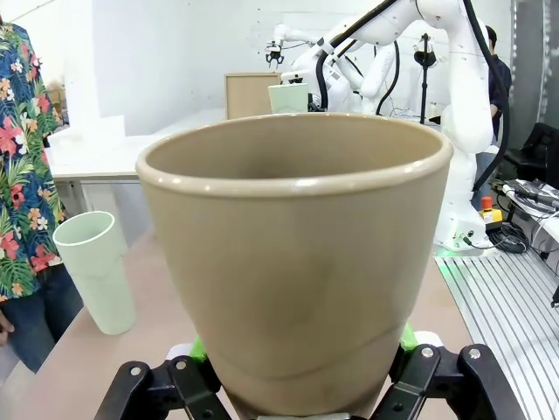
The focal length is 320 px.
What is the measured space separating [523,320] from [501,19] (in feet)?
12.711

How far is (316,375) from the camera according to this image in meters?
0.074

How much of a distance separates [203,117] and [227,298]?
2.724 meters

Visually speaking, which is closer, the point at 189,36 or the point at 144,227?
the point at 144,227

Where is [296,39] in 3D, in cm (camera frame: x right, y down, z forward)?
(12.4, -134.7, 217.8)

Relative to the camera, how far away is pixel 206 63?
3266mm

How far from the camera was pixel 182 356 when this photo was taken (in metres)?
0.099

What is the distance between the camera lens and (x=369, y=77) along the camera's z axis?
1.810 metres

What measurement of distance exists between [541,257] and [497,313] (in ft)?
1.269

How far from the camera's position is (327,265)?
0.184 ft

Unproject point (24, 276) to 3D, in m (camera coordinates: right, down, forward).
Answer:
(-0.518, 0.122, 0.482)

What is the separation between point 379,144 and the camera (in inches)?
3.85

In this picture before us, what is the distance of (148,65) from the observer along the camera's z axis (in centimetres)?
218.1

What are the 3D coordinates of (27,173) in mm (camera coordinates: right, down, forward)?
(-536, -88, 515)

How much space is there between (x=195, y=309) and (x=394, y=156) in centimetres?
7.2

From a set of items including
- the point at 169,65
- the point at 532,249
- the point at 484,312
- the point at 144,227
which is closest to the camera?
the point at 484,312

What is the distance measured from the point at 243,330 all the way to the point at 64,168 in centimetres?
145.5

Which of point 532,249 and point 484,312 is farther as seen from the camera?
point 532,249

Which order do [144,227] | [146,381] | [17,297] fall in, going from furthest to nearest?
[144,227] → [17,297] → [146,381]

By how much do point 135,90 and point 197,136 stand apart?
7.766 feet

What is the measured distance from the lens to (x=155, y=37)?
219.9cm

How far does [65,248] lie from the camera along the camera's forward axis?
1.005 ft
